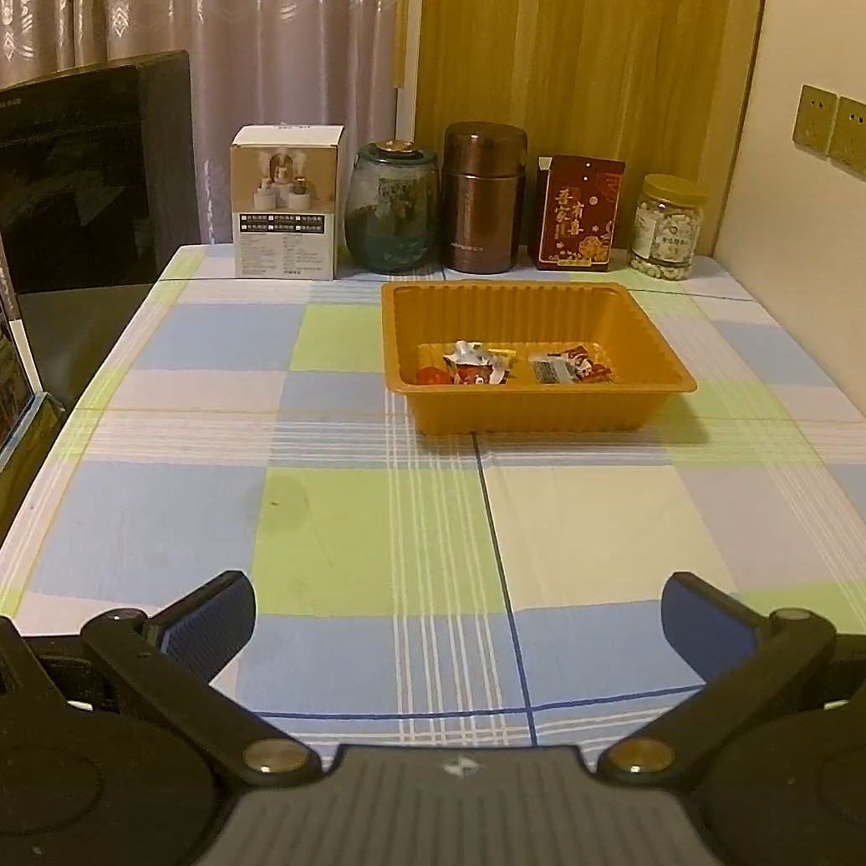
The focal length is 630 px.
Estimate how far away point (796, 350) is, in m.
0.735
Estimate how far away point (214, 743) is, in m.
0.061
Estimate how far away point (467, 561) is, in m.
0.438
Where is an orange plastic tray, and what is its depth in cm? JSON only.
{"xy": [528, 317], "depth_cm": 67.5}
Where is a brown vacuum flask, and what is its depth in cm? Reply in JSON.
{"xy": [482, 155], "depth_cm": 73.9}
